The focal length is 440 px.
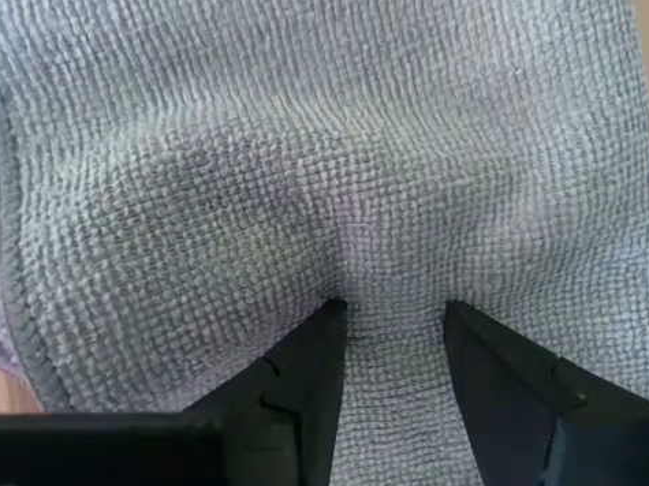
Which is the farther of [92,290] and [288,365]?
[92,290]

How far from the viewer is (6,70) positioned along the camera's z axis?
0.096m

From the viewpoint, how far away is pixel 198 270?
97 mm

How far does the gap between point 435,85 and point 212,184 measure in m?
0.055

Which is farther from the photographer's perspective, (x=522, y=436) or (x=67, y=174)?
(x=67, y=174)

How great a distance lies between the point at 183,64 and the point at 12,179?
0.140 feet

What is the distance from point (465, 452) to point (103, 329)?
8.9 cm

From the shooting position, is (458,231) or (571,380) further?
(458,231)

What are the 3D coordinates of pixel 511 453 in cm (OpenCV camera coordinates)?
(3.0, 3.4, 6.8)

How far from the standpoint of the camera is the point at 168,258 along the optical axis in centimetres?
9.6

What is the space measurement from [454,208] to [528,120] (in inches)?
1.09

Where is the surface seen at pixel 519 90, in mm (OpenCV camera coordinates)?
(45, -35, 99)

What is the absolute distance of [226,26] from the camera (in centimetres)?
9.7

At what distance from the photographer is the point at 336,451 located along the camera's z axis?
107 millimetres

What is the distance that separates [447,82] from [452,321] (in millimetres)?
55

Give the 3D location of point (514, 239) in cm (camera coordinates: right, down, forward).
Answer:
(4.4, -0.1, 9.9)

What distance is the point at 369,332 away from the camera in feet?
0.346

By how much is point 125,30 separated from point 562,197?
10.2 centimetres

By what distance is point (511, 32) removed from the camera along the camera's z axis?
9.8cm

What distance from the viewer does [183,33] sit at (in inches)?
3.80

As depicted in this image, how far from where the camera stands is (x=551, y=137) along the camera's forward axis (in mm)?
98
